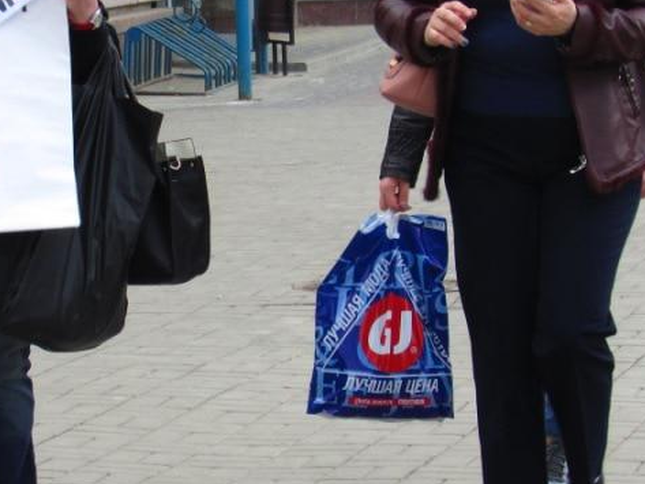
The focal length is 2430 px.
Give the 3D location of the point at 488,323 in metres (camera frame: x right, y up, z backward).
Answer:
(0.36, -0.18, -5.34)

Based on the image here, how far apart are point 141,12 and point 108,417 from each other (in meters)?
11.1

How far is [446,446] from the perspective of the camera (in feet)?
22.3

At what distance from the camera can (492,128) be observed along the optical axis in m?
5.23

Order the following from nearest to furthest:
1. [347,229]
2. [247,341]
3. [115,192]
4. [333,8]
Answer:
[115,192], [247,341], [347,229], [333,8]

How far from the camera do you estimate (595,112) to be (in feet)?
16.7

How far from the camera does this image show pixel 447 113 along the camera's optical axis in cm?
527

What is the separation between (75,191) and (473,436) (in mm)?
2241

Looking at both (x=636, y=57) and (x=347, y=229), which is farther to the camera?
(x=347, y=229)

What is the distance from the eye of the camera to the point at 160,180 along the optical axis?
5116 mm

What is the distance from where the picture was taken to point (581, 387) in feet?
17.3

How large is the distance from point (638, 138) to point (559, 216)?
0.24m

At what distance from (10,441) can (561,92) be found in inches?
55.0

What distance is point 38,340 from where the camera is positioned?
502 centimetres

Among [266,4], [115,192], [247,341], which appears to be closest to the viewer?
[115,192]

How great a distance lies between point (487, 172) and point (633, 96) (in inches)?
13.8

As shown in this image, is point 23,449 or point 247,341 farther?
point 247,341

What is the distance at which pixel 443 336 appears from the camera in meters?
5.63

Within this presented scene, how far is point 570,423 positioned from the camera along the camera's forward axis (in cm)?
533

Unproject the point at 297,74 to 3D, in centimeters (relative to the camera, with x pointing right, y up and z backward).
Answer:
(-19, 129, -1870)

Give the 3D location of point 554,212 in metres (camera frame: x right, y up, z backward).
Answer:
(0.49, 0.06, -5.22)

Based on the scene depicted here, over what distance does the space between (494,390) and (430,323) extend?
308mm
